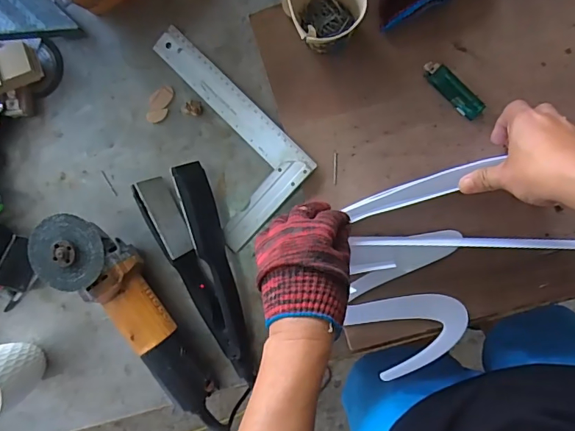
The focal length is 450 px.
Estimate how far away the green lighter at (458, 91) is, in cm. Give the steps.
Edge pixels: (427, 63), (479, 115)
Actual size ≈ 8.4 cm
Size in pixels = √((479 - 427)² + (115 - 63)²) = 74 px
Distance = focal length · actual size / size in pixels = 450 · 8.4 / 74 = 51.1 cm
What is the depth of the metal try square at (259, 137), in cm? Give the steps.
Edge pixels: (153, 46), (298, 187)
Actual size ≈ 25.1 cm
Size in pixels = √((298 - 153)² + (187 - 46)²) = 202 px
Distance = focal length · actual size / size in pixels = 450 · 25.1 / 202 = 55.9 cm
